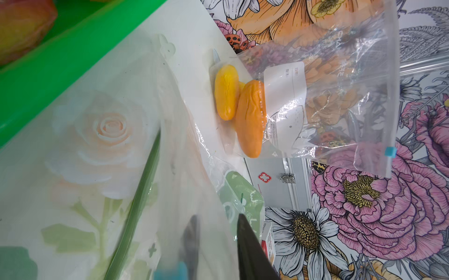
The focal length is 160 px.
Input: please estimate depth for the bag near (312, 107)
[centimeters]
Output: It's roughly 29.6 centimeters from the lens.
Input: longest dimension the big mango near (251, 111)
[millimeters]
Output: 157 millimeters or so.
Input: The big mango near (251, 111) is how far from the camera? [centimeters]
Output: It's 32.3 centimeters away.
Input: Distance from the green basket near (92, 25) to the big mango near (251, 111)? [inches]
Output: approx 10.6 inches
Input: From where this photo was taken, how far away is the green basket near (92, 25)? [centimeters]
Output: It's roughly 9.7 centimeters from the lens.
